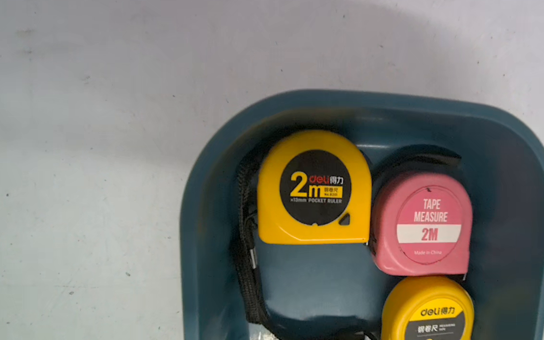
Query: Would the surface at <238, 338> be more than 11 centimetres from the camera in this shot? True or false?
Result: True.
Query: distance from camera to the surface at <131, 156> (cm)? Tell me briefly.
Result: 18.2 centimetres from the camera.
Query: Please report the distance between the lens and the surface at <399, 69>. In cm, please. Tell me briefly.
Result: Close to 18.3 centimetres.
